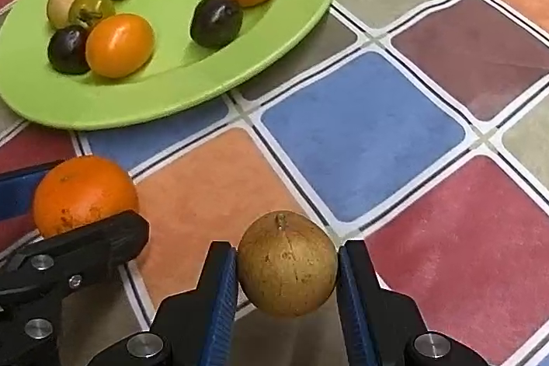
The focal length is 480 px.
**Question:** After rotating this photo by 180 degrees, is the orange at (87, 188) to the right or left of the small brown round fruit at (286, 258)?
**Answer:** right

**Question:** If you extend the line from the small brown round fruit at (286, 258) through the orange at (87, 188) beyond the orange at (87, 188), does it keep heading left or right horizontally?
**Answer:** left

